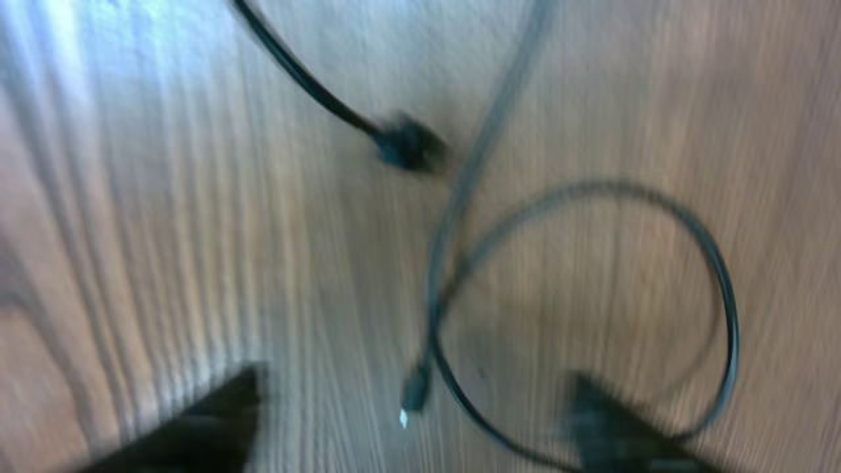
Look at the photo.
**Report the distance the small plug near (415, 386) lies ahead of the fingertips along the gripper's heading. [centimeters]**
About 6.4 centimeters along the axis.

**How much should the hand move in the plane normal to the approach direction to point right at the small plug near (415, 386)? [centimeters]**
Move 0.2 centimeters to the left and 6.5 centimeters down.

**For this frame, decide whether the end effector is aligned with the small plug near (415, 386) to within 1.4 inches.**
no

